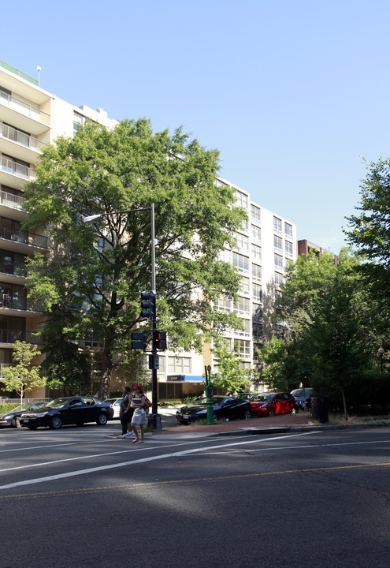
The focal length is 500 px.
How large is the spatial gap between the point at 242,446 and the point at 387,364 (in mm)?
31460

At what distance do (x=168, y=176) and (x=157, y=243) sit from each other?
15.6ft

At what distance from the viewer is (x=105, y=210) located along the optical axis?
32781 mm

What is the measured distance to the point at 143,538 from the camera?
16.9 ft

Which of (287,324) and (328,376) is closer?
(328,376)

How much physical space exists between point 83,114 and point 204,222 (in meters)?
17.1

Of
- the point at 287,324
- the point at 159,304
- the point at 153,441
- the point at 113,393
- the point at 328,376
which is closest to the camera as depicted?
the point at 153,441

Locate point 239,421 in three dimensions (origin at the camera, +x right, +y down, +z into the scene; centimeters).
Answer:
(207, 633, 2316)

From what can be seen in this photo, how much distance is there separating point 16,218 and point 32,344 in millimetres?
9313

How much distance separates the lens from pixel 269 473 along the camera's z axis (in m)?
8.67

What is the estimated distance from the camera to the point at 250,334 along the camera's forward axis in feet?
203

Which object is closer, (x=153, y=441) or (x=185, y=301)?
(x=153, y=441)

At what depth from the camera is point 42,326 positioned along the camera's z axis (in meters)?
35.7

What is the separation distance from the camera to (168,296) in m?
33.9

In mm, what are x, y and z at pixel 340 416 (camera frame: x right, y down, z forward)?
(6491, 5877, 22406)

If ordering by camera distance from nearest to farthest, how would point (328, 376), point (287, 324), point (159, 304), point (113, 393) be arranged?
point (328, 376)
point (159, 304)
point (113, 393)
point (287, 324)

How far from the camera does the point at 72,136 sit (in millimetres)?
41219

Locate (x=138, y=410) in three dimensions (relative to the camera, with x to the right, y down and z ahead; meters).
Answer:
(-1.66, 3.71, 14.75)

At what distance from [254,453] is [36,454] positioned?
534 centimetres

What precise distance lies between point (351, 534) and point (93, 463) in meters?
6.48

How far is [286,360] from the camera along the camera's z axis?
45.5 m

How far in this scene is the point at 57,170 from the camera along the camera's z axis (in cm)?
3225
